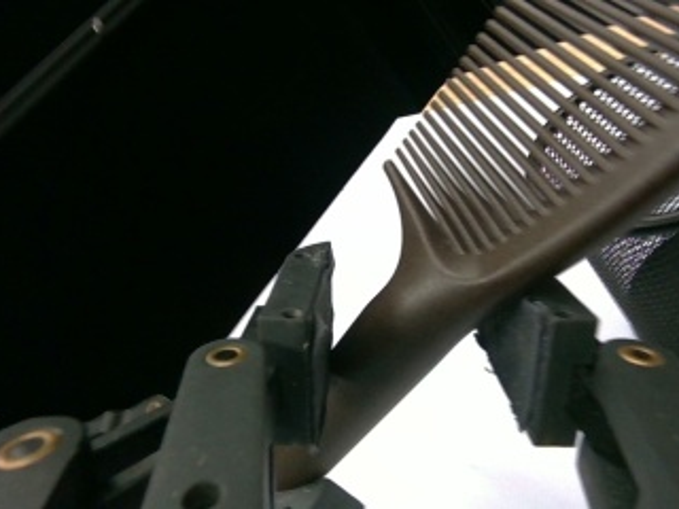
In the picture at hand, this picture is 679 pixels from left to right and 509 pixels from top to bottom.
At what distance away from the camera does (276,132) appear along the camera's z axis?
107.0 cm

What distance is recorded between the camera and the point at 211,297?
1021 mm

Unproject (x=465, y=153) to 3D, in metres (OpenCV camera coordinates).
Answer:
(0.025, -0.020, 0.089)

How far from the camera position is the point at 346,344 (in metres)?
0.09

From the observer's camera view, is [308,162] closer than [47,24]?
No

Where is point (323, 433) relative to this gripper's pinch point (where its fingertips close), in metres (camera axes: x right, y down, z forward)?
(-0.020, 0.037, 0.001)

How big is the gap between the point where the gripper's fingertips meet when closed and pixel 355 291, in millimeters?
276

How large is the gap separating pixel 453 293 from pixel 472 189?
20 millimetres

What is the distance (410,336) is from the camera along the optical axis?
0.09 m

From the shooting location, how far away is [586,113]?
0.07m

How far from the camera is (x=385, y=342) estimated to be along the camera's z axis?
86mm

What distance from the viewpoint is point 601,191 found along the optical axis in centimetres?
6.8

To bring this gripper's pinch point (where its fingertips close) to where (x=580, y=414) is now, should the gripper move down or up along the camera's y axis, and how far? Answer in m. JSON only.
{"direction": "down", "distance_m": 0.019}

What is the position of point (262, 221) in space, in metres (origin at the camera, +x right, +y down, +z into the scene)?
(-0.175, -0.075, 1.067)

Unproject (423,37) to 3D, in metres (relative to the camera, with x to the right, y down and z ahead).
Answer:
(0.249, -0.644, 1.346)

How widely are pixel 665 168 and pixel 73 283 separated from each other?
0.96 meters

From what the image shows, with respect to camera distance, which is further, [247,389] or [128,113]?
[128,113]

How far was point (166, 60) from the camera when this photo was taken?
36.48 inches

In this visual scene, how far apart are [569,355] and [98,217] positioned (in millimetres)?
944

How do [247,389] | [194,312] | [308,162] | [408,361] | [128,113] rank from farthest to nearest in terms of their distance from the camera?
[308,162] → [194,312] → [128,113] → [408,361] → [247,389]

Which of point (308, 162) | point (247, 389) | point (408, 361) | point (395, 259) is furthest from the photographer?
point (308, 162)

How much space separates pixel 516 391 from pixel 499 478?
5.93 inches

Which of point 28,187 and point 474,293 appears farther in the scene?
point 28,187

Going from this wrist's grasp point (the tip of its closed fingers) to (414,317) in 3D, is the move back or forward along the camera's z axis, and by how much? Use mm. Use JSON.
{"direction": "back", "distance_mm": 27}

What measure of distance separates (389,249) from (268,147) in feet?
2.43

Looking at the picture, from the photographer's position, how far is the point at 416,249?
0.291 feet
